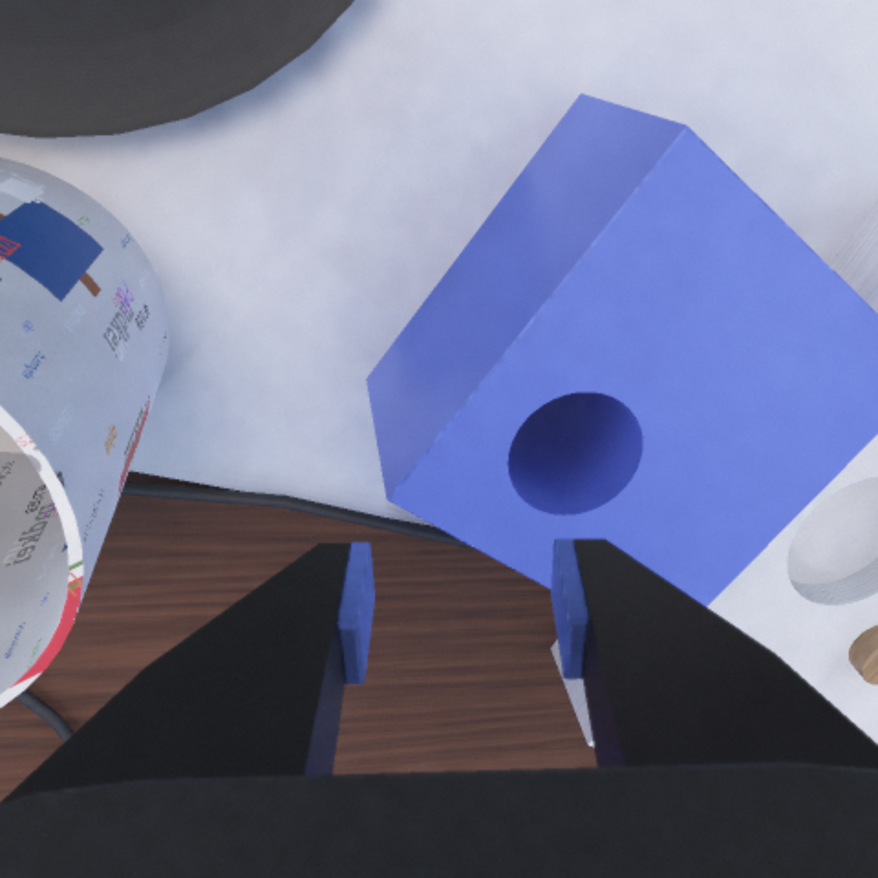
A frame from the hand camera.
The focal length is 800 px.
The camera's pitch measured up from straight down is 29 degrees.
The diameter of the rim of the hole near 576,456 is 1.3 inches.
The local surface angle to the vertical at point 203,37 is 65 degrees.
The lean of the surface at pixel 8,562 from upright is 1 degree.
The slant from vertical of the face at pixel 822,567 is 90 degrees.
